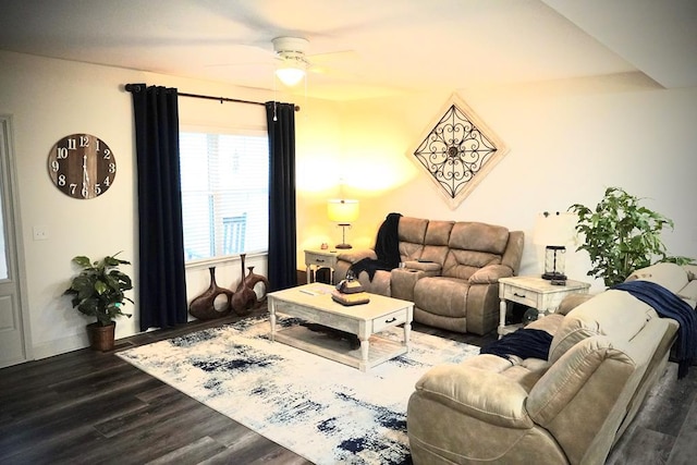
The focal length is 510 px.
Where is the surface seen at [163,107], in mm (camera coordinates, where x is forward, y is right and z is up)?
(5000, -1822, 1236)

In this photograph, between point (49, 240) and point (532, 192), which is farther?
point (532, 192)

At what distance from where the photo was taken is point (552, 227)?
457 cm

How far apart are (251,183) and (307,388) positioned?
119 inches

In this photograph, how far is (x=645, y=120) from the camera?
15.4 feet

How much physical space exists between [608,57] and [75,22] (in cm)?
389

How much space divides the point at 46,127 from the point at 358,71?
2.80 m

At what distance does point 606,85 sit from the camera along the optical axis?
192 inches

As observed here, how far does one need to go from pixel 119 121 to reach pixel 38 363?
228 cm

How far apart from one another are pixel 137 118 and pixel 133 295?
5.73ft

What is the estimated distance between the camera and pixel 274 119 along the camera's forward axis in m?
5.84

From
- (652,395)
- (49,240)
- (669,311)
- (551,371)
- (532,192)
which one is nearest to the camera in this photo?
(551,371)

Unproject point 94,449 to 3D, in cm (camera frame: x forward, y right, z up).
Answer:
(302, -152, -129)

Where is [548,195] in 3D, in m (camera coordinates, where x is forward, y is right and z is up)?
(5.36, 2.11, 0.39)

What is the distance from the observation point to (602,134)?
4953 millimetres

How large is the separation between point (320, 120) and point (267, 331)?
309 centimetres

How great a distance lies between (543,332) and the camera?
138 inches

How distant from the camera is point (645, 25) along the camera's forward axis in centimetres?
248

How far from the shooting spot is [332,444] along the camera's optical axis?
304cm

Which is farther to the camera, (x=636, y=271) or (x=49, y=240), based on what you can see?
(x=49, y=240)

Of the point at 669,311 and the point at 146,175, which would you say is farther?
the point at 146,175

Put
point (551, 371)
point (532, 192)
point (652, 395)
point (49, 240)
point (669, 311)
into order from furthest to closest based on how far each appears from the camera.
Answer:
point (532, 192)
point (49, 240)
point (652, 395)
point (669, 311)
point (551, 371)

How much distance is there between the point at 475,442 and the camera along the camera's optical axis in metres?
2.36
